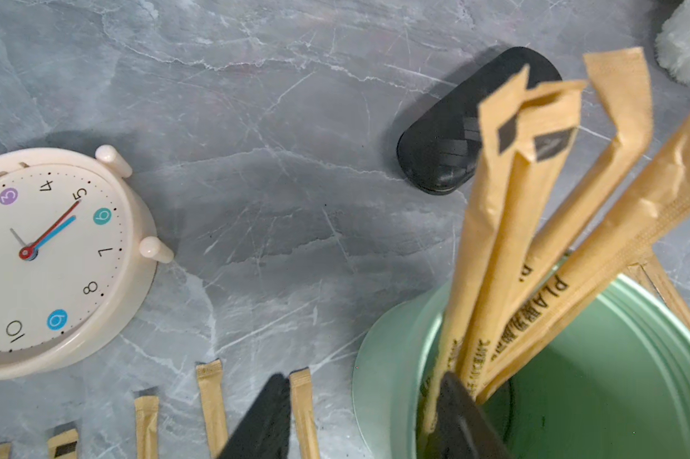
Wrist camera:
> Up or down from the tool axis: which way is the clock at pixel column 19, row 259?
To aim directly at the clock at pixel column 19, row 259, the end effector must shift, in its own frame, down.
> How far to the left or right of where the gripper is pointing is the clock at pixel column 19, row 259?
The horizontal offset in the image from the tool tip to the clock at pixel column 19, row 259 is 204 millimetres left.
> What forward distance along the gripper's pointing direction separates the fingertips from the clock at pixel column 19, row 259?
To be level with the clock at pixel column 19, row 259, the gripper must still advance 113 millimetres.
